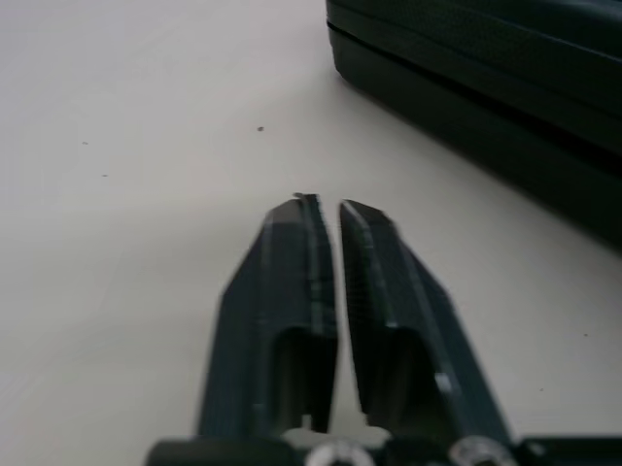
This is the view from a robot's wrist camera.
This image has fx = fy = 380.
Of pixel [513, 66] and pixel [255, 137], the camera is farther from pixel [255, 137].
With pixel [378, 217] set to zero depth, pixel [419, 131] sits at 2.7 inches.
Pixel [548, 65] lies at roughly 4.0 inches from the camera.
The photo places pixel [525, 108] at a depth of 4.5 inches.
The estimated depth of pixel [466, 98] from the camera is 5.1 inches.
